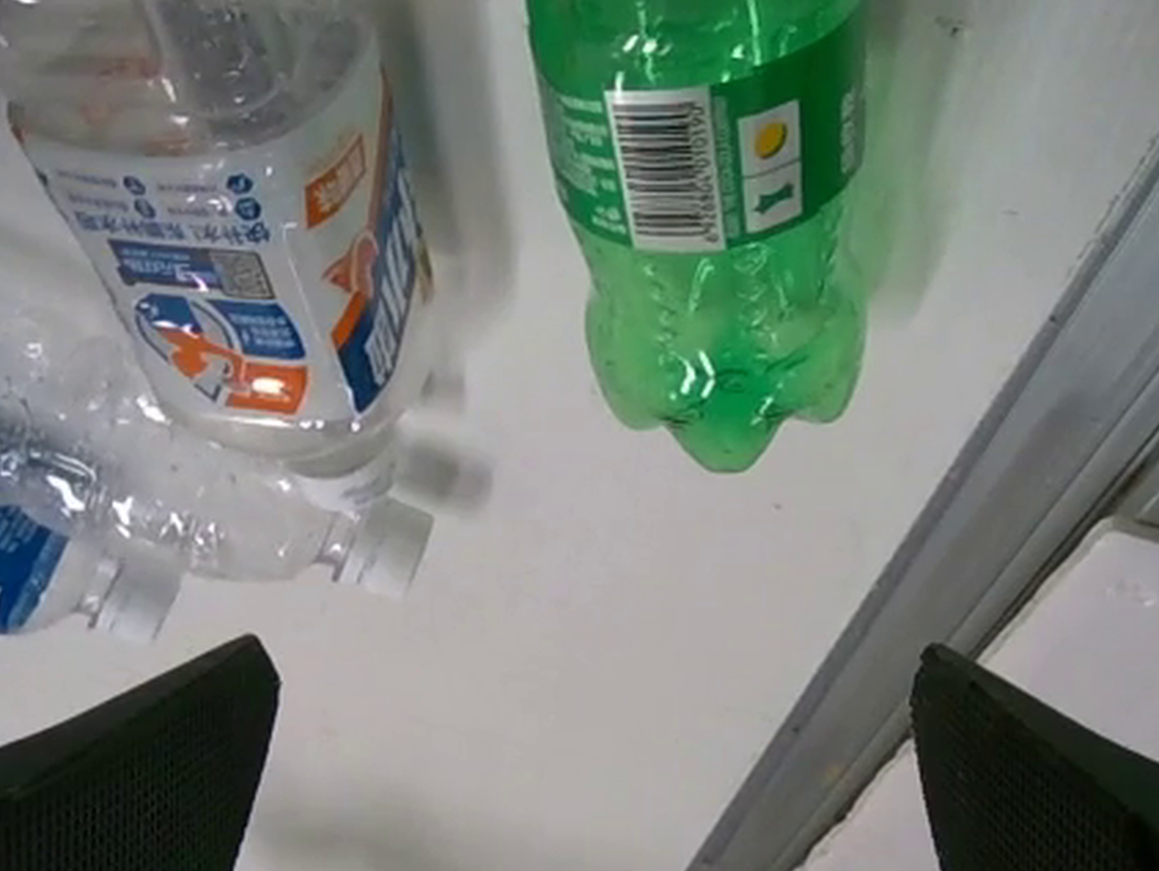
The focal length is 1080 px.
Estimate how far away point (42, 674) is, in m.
0.561
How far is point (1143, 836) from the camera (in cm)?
8.2
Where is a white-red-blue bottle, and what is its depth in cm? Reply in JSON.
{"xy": [223, 163], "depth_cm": 19.7}
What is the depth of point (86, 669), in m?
0.546
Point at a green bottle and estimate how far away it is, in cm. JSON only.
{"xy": [704, 136], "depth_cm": 17.5}
